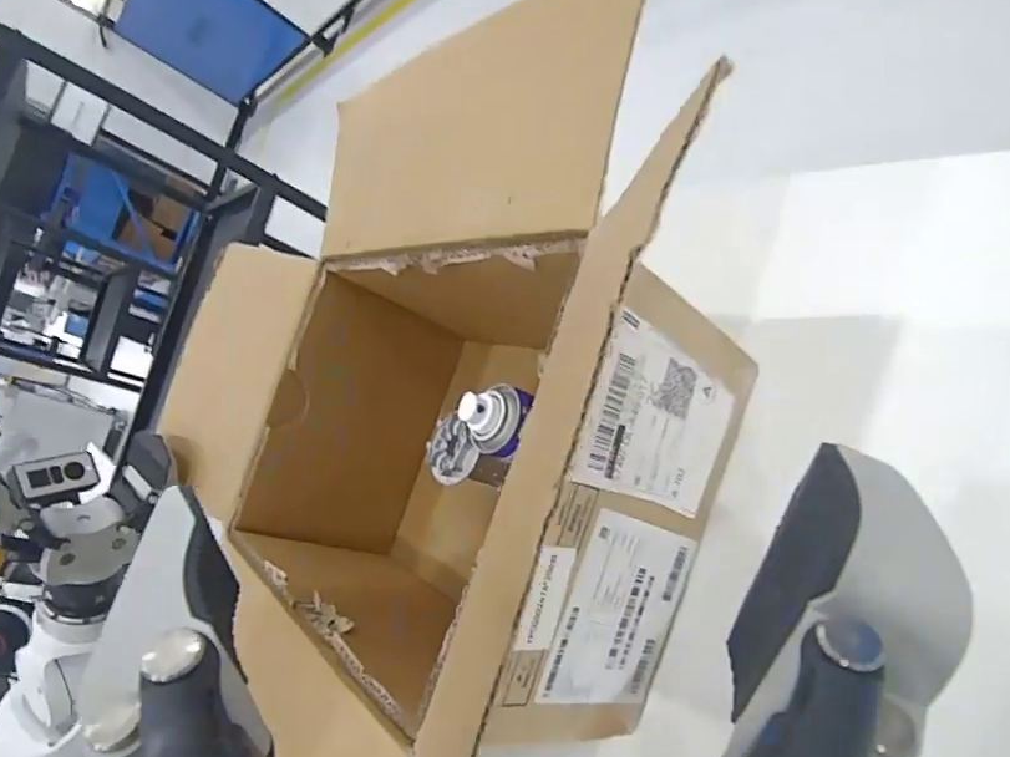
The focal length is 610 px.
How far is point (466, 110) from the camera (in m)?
0.33
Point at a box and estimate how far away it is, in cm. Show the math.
Location: (410, 615)
Opposite edges: (383, 79), (614, 733)
Apparent span = √((614 − 383)² + (733 − 79)²) = 694 px
Actual span ≈ 44.6 cm
Depth = focal length × actual span / apparent span = 610 × 44.6 / 694 = 39.2 cm
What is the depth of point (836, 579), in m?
0.07
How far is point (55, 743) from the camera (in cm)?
49.9
